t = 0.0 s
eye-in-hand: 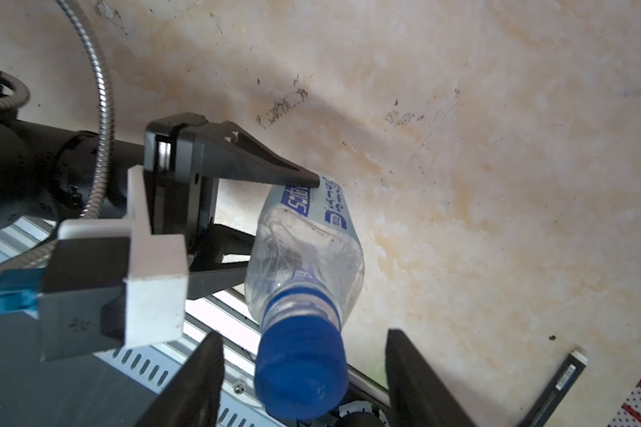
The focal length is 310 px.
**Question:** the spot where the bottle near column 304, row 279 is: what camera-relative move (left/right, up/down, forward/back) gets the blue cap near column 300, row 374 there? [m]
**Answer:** 0.001m right, 0.017m up and 0.033m forward

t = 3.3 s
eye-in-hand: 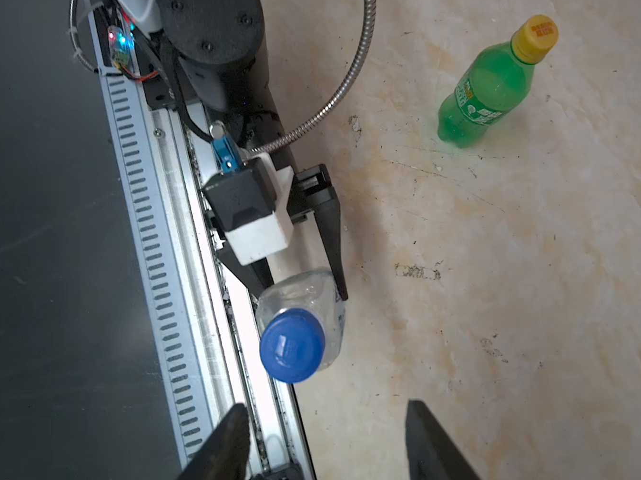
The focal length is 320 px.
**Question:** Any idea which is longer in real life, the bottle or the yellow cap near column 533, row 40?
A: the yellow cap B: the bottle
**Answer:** B

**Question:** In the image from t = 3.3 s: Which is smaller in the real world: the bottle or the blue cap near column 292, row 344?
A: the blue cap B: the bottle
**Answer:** A

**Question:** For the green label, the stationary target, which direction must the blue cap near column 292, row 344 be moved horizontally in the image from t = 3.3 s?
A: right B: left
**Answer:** A

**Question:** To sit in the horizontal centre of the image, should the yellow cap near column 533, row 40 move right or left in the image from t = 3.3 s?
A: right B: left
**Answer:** B

